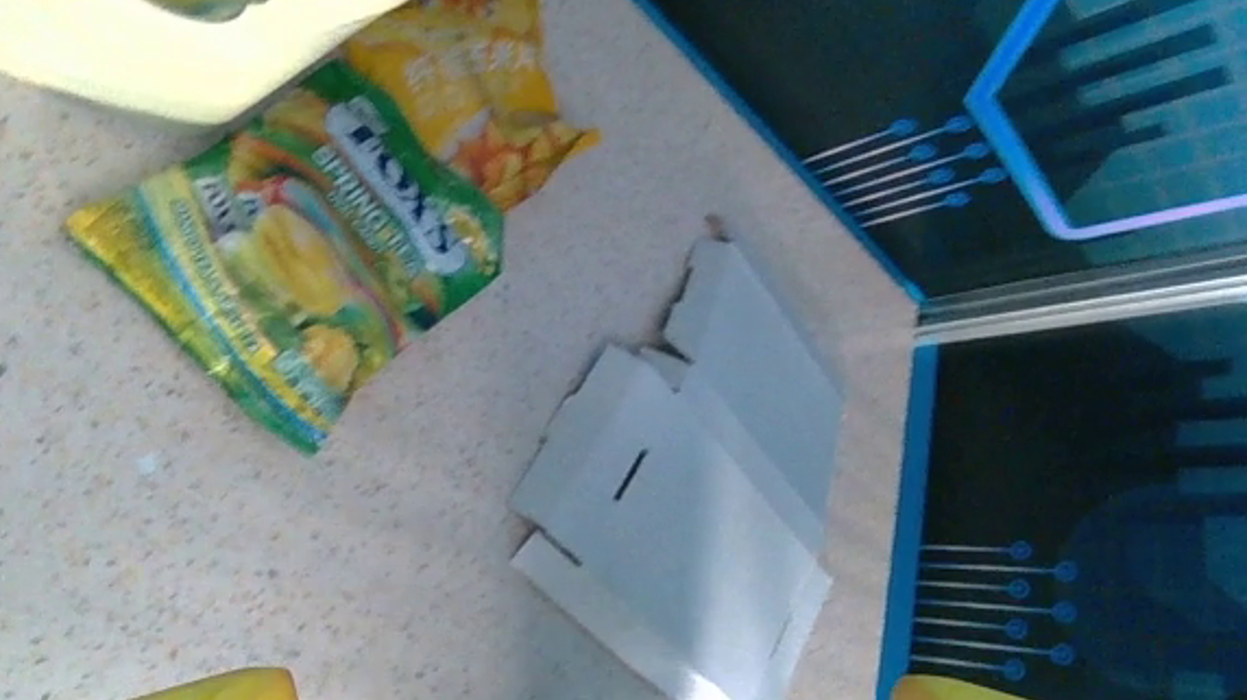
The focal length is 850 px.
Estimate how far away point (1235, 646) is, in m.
0.658
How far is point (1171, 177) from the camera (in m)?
0.686
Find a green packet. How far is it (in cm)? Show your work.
Location: (310, 243)
Edges: (211, 149), (405, 343)
Span in pixels = sqrt((405 - 211)^2 + (343 - 149)^2) = 274 px
True span ≈ 11.7 cm
Distance = focal length * true span / span in pixels = 850 * 11.7 / 274 = 36.3 cm
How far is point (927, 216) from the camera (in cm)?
79.8
